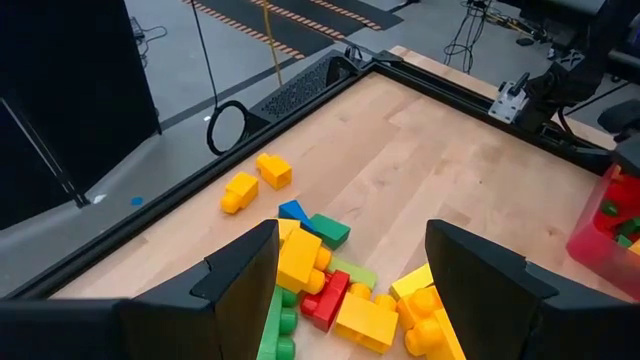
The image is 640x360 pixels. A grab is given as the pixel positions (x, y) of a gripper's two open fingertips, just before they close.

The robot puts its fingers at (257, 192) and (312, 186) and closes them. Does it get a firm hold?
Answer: No

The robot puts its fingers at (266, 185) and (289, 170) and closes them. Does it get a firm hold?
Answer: Yes

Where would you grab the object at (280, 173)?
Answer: [[246, 176], [300, 169]]

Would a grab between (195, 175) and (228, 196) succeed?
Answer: No

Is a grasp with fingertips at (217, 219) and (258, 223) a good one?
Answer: No

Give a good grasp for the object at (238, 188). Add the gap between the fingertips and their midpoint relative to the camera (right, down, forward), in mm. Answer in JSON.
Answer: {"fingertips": [[220, 184], [259, 210]], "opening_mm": 76, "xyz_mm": [-121, 20, 472]}

